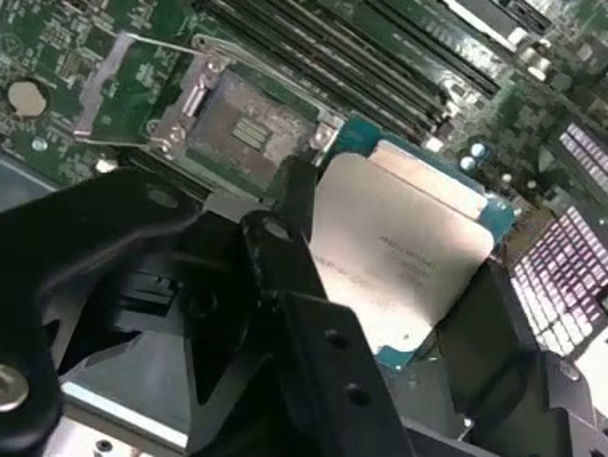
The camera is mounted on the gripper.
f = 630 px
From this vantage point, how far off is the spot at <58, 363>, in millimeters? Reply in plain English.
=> From the lens, the spot at <58, 363> is about 91 mm away.
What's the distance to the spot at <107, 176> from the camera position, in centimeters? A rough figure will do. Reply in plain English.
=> The camera sees the spot at <107, 176> at a depth of 11 cm.
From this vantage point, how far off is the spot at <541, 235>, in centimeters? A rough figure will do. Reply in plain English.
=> The spot at <541, 235> lies at roughly 35 cm from the camera.
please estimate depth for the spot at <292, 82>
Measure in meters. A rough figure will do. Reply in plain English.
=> The spot at <292, 82> has a depth from the camera of 0.35 m.
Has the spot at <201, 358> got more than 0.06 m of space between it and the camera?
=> Yes.
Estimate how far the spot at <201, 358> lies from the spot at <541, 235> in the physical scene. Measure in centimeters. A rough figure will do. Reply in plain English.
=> The actual distance between the spot at <541, 235> and the spot at <201, 358> is close to 28 cm.
